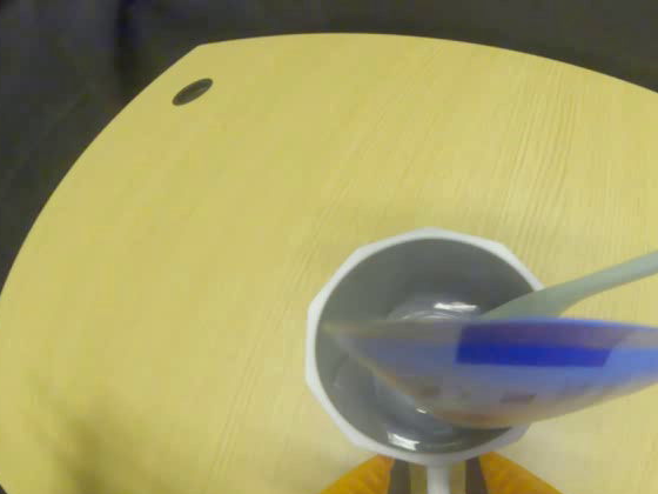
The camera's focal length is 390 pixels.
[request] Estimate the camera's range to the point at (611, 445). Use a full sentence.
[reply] The point at (611, 445) lies at roughly 132 mm from the camera.
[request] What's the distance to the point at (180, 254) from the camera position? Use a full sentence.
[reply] The distance from the camera to the point at (180, 254) comes out to 279 mm.
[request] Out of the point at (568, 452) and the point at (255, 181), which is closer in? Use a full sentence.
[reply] In the depth comparison of the point at (568, 452) and the point at (255, 181), the closer one is the point at (568, 452).
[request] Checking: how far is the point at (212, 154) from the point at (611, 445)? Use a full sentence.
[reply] The vector from the point at (212, 154) to the point at (611, 445) has a length of 390 mm.
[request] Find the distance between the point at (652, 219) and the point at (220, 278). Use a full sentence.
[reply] The estimated distance from the point at (220, 278) to the point at (652, 219) is 306 mm.
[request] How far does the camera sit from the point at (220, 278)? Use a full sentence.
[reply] In camera coordinates, the point at (220, 278) has a depth of 255 mm.
